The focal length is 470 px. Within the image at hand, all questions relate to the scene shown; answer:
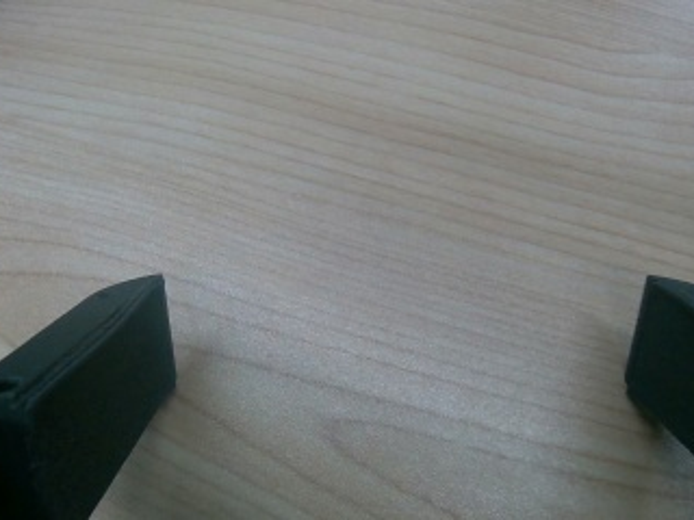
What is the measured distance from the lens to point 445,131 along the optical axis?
4.78 inches

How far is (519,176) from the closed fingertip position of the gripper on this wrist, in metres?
0.043

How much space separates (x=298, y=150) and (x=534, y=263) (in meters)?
0.063

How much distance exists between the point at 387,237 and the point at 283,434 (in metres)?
0.048

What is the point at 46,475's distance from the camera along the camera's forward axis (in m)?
0.055

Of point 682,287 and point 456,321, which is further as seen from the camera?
point 456,321

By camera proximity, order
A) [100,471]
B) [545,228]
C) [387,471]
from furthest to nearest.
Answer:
[545,228]
[387,471]
[100,471]

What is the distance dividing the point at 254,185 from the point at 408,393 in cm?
6.1

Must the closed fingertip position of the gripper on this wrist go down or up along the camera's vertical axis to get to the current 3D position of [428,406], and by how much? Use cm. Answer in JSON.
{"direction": "down", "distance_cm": 2.0}

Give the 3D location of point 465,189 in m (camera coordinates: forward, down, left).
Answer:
(0.113, -0.017, -0.029)

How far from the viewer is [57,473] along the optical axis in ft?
0.187

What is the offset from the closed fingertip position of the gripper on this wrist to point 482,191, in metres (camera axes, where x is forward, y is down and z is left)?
(0.001, -0.025, -0.022)

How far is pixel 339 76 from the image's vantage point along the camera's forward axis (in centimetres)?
13.1

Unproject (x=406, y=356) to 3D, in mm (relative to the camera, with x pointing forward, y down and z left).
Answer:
(95, 20, -12)

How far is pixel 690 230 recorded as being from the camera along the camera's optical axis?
106mm

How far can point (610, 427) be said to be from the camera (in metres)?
0.088

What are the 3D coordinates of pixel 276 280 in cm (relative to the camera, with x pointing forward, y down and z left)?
(10.4, 0.5, 1.5)

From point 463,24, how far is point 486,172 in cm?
5.5

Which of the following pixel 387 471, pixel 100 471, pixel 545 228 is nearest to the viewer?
pixel 100 471

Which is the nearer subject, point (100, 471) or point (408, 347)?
point (100, 471)

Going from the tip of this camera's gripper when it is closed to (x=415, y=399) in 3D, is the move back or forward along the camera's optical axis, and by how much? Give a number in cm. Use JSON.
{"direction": "back", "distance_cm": 2.1}

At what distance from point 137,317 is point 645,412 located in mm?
93

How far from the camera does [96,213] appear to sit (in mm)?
113

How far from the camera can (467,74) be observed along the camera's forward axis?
0.429 ft

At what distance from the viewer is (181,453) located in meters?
0.088

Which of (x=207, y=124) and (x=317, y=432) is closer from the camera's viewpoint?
(x=317, y=432)

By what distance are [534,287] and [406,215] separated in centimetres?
3.3
